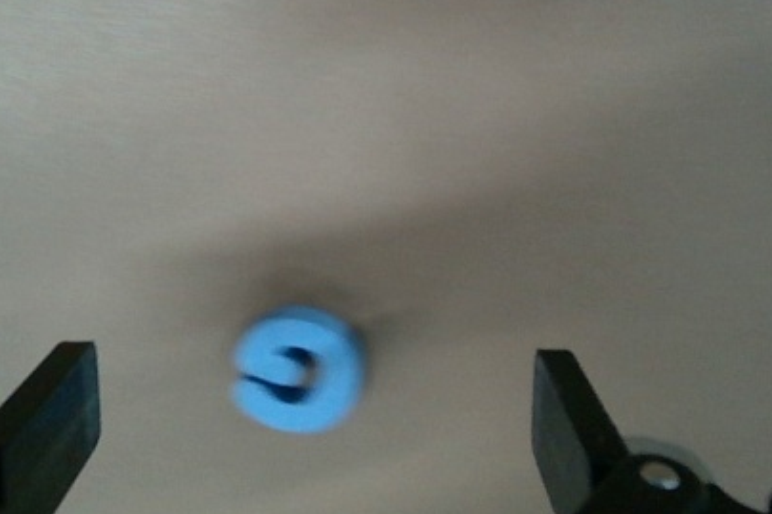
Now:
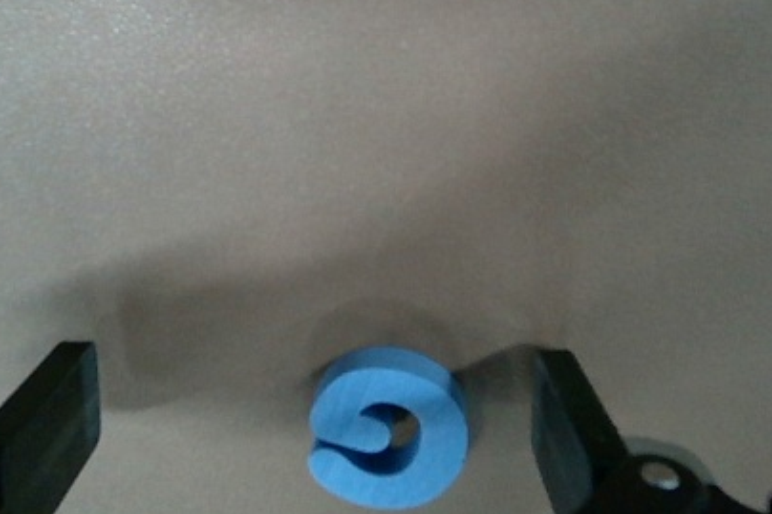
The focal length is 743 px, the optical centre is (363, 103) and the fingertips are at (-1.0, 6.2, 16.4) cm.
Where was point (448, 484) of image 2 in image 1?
[343, 416]
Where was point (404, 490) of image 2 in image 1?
[307, 416]
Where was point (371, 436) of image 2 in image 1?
[285, 372]
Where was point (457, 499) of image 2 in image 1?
[354, 429]
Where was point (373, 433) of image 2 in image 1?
[286, 370]
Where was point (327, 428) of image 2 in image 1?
[247, 363]
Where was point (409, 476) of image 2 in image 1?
[313, 407]
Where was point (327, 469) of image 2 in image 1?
[245, 395]
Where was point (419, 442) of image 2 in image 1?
[323, 381]
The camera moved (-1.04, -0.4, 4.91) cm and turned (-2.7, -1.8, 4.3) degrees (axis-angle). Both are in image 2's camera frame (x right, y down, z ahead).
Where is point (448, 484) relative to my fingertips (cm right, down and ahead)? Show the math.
In image 1: (343, 416)
Lens distortion: small
Without the rotation = (343, 416) rotated by (2.7, 1.8, -4.3) degrees = (388, 375)
Shift in y = 375 − 484 = -109 px
Pixels from centre = 375 − 103 = 272 px
Depth = (focal length × move down − pixels from centre × move ahead) ÷ shift = (743 × (-0.4) − 272 × 4.91) ÷ (-109) = (-297.2 − 1335.52) ÷ (-109) = -1632.72 ÷ (-109) = 15.0 cm
Right of the camera = (x − centre x) × depth ÷ focal length = (448 − 363) × 15.0 ÷ 743 = 1.7 cm
Down from the camera = (y − centre y) × depth ÷ focal length = (484 − 103) × 15.0 ÷ 743 = 7.7 cm
Offset = (right, down, depth) − fingertips = (1.7, 7.7, 15.0) − (-1.0, 6.2, 16.4) = (2.7, 1.5, -1.4) cm
Between the fingers? maybe
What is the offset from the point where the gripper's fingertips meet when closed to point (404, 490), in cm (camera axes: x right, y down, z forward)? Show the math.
In image 1: (307, 416)
Lens distortion: small
Without the rotation = (307, 416) rotated by (2.7, 1.8, -4.3) degrees = (353, 378)
Shift in y = 378 − 490 = -112 px
Pixels from centre = 378 − 103 = 275 px
Depth = (focal length × move down − pixels from centre × move ahead) ÷ shift = (743 × (-0.4) − 275 × 4.91) ÷ (-112) = (-297.2 − 1350.25) ÷ (-112) = -1647.45 ÷ (-112) = 14.7 cm
Right of the camera = (x − centre x) × depth ÷ focal length = (404 − 363) × 14.7 ÷ 743 = 0.8 cm
Down from the camera = (y − centre y) × depth ÷ focal length = (490 − 103) × 14.7 ÷ 743 = 7.7 cm
Offset = (right, down, depth) − fingertips = (0.8, 7.7, 14.7) − (-1.0, 6.2, 16.4) = (1.8, 1.5, -1.7) cm
Between the fingers? maybe
